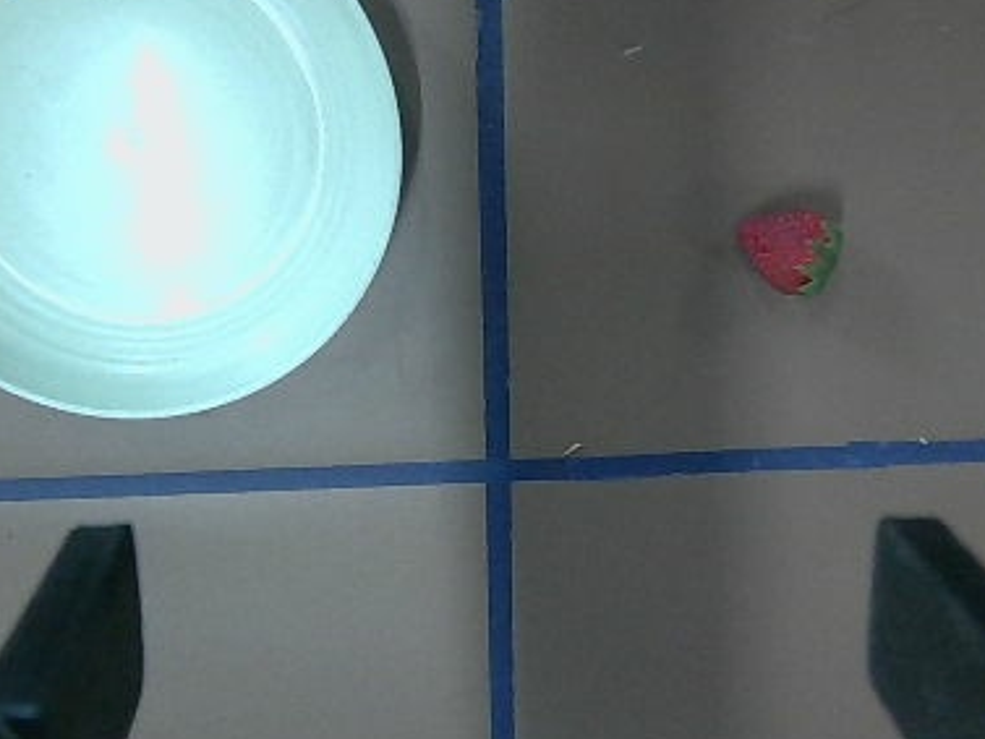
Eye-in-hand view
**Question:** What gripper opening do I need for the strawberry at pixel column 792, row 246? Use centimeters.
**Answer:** 3.1

